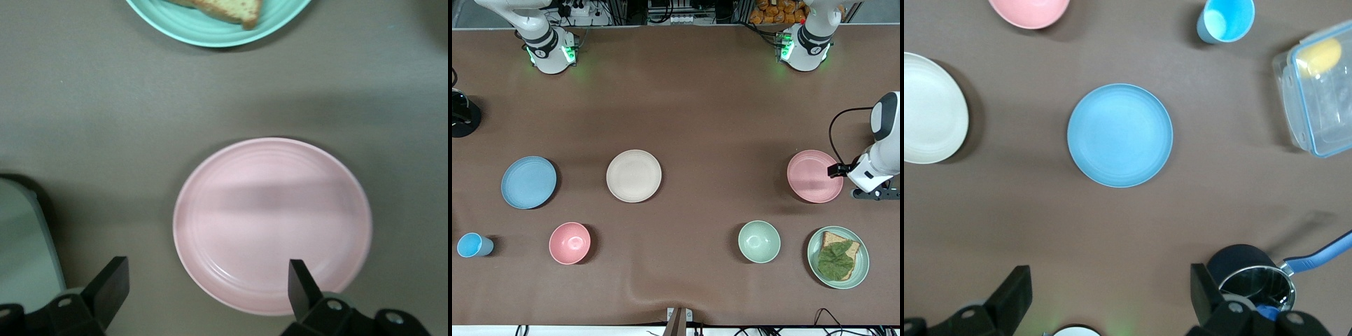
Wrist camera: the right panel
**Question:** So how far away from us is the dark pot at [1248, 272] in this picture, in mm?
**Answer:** 582 millimetres.

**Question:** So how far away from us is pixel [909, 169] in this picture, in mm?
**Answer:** 542 millimetres.

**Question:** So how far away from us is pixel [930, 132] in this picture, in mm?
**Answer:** 504 millimetres.

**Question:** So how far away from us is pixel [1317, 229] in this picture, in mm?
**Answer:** 605 millimetres.

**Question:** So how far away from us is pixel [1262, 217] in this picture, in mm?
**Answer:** 594 millimetres.

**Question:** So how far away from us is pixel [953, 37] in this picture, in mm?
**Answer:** 482 millimetres.

